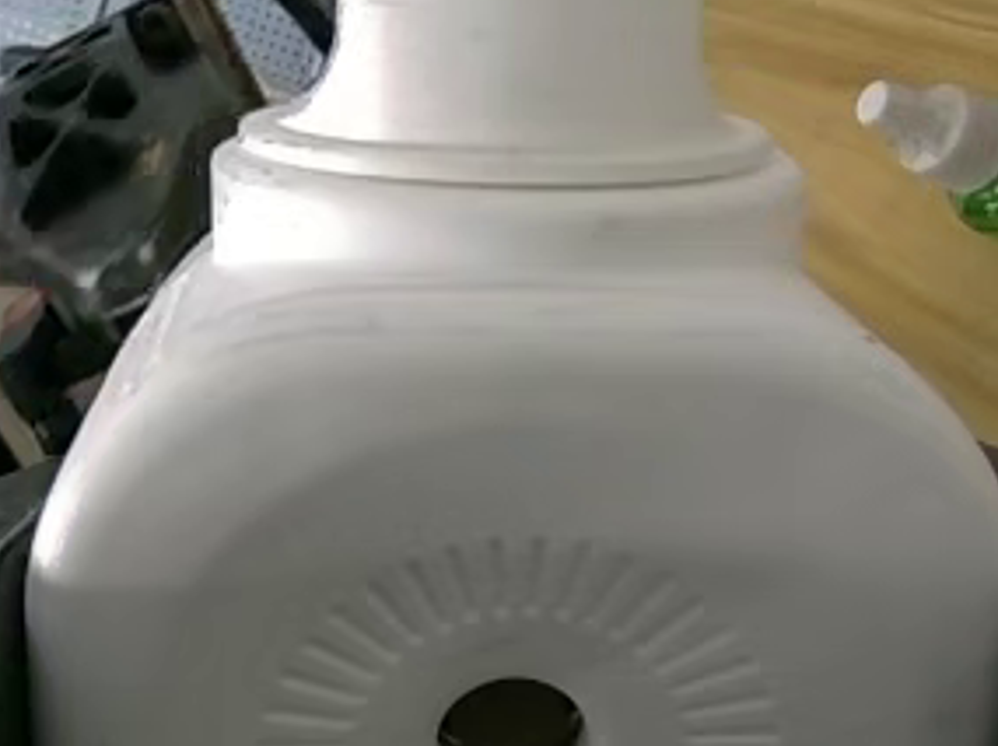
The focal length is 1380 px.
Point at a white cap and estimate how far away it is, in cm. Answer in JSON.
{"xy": [947, 134], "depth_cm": 36.0}
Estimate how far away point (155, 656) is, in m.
0.07
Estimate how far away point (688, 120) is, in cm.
7.8
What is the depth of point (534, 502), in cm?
7.2
